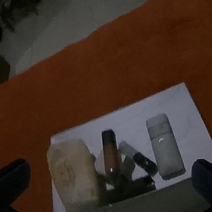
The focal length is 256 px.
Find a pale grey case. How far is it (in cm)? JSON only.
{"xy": [164, 148], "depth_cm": 51.0}
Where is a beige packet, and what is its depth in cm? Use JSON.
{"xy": [72, 175], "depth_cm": 51.9}
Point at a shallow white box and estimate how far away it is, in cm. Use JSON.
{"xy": [191, 110], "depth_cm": 54.3}
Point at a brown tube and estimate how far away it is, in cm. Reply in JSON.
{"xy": [110, 154], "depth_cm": 52.1}
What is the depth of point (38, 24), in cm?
249.8
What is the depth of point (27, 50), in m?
2.29
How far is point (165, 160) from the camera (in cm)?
49.4
